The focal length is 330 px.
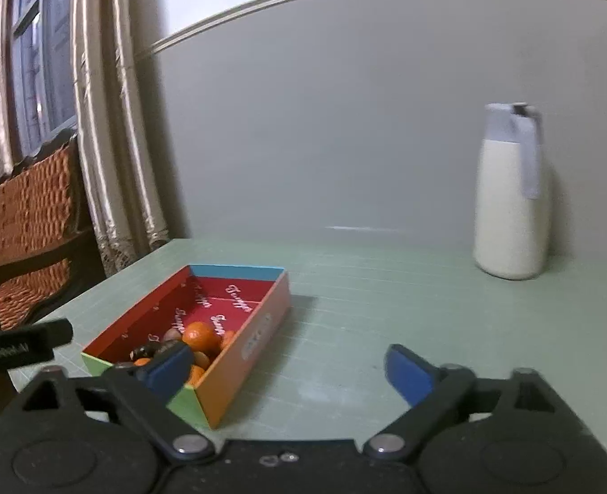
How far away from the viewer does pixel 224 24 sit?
2.076ft

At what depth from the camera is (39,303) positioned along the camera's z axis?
73.5 centimetres

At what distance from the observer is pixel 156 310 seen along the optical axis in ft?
1.384

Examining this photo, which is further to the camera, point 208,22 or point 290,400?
point 208,22

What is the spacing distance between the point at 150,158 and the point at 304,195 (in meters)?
0.431

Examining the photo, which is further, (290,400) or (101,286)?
(101,286)

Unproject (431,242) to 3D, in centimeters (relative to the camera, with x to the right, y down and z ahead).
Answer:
(25.1, -1.1, 61.9)

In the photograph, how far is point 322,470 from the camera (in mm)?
48

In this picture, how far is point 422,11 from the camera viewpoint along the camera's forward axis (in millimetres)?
470

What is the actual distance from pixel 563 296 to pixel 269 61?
0.694 metres

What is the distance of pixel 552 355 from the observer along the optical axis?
11.20 inches

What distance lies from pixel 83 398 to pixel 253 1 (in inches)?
30.59

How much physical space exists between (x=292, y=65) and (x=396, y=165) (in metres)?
0.294

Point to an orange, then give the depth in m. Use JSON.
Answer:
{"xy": [200, 335], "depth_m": 0.349}

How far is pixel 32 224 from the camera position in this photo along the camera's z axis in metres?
0.997

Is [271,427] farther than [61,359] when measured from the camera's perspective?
No

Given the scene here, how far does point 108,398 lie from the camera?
0.070 m

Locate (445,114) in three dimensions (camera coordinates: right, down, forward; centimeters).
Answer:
(25.6, -24.0, 52.8)

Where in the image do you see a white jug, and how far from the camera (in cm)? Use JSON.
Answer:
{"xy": [511, 198], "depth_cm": 40.7}
